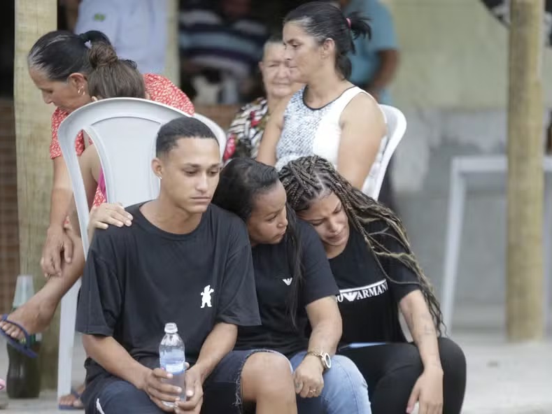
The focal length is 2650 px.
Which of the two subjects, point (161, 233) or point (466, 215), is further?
point (466, 215)

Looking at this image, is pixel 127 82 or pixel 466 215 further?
pixel 466 215

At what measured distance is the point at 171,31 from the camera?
14.9 metres

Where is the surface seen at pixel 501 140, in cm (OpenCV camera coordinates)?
(141, -42, 1652)

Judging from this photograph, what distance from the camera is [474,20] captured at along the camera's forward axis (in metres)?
16.3

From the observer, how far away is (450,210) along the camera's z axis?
48.8 ft

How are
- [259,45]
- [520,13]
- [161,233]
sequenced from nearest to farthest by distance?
[161,233] → [520,13] → [259,45]

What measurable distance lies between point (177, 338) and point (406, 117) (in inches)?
330

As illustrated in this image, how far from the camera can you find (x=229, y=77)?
15.9m

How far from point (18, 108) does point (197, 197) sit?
2939mm

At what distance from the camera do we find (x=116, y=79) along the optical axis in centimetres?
998

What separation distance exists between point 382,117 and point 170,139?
243 cm

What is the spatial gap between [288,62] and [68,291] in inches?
73.0

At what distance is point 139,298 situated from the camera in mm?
8280

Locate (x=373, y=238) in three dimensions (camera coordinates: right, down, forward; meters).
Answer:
(0.35, 0.11, 9.51)

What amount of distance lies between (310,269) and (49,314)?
4.70 ft

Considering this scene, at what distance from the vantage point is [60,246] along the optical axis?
9.96 metres

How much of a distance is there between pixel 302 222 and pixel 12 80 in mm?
14158

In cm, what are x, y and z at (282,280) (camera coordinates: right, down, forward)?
(2, 25, 898)

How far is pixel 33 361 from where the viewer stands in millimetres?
10896

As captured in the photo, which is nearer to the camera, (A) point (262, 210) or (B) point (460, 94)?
(A) point (262, 210)

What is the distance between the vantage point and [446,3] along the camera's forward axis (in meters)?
16.2

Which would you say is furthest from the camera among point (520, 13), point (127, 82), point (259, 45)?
point (259, 45)
